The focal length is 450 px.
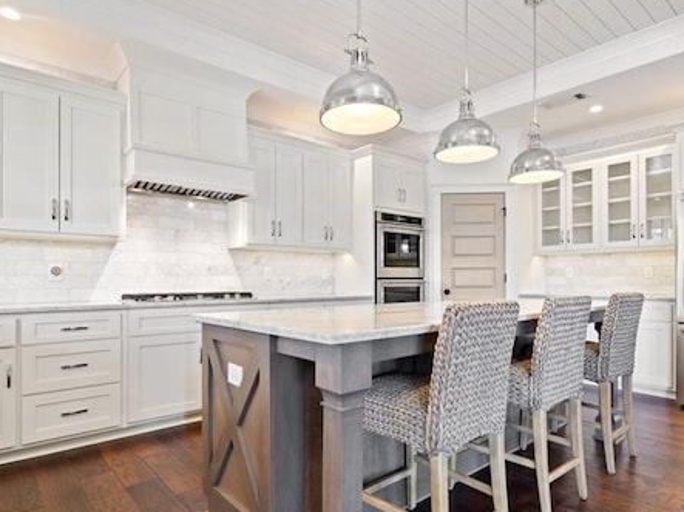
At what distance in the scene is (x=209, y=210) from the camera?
4158 millimetres

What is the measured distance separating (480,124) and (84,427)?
311cm

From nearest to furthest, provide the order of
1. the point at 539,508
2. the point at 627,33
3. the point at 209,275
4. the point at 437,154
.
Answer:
1. the point at 539,508
2. the point at 437,154
3. the point at 627,33
4. the point at 209,275

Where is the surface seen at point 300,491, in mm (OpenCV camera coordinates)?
(-155, 899, 1705)

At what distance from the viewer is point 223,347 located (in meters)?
1.96

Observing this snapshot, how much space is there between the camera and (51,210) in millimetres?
3128

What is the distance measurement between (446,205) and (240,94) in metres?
2.47

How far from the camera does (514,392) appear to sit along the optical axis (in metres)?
2.01

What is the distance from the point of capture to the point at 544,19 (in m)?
3.16

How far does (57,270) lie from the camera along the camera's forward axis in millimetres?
3395

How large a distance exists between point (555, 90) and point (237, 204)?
2.95m

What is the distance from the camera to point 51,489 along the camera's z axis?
93.9 inches

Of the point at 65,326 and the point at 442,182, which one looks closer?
the point at 65,326

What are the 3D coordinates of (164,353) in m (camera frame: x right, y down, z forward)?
(-1.27, 0.71, 3.32)

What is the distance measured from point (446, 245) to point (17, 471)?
160 inches

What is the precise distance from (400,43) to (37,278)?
3178mm

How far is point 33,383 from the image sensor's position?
2823 mm

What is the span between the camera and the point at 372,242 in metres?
4.65

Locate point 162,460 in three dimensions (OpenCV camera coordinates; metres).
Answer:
(-1.07, 1.23, 2.74)

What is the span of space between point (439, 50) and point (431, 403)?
309 cm

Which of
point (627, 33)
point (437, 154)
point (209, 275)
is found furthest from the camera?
point (209, 275)

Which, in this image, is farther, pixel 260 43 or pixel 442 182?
pixel 442 182

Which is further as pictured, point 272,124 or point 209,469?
point 272,124
